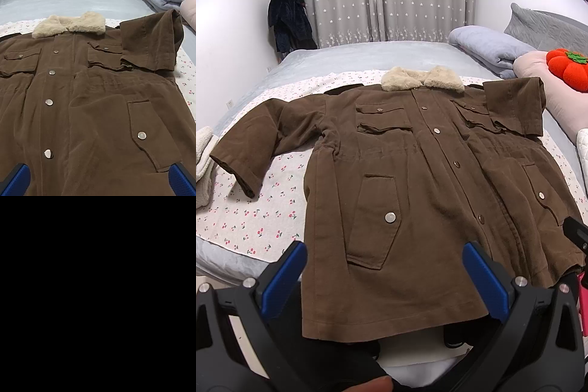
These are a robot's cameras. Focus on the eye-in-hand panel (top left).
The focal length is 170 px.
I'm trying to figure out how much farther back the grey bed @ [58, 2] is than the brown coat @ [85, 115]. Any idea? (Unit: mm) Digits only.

712

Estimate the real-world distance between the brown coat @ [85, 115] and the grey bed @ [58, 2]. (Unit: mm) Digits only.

1023

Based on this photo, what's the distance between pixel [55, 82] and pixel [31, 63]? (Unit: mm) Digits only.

122

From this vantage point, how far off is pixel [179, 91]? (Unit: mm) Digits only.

346

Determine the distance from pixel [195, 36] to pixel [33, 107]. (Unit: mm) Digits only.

736

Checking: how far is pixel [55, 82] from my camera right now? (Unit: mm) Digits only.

357

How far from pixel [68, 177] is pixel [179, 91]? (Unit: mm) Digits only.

295

